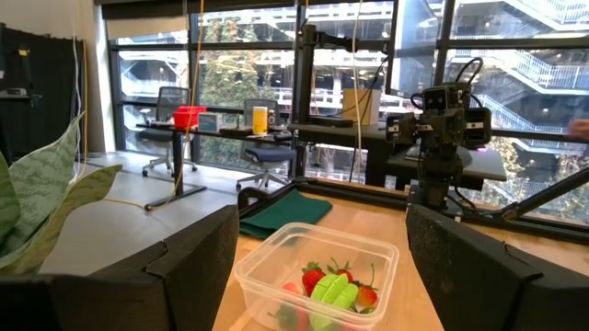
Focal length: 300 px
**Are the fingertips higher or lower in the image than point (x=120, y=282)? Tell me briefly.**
In the image, the fingertips appear higher than point (x=120, y=282).

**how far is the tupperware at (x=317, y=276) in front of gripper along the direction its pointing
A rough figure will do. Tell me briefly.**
Approximately 23 cm.

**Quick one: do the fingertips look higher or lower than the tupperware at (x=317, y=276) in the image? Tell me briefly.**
In the image, the fingertips appear higher than the tupperware at (x=317, y=276).

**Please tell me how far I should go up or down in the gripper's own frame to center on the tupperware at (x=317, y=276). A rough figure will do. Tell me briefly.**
Approximately 22 cm down.

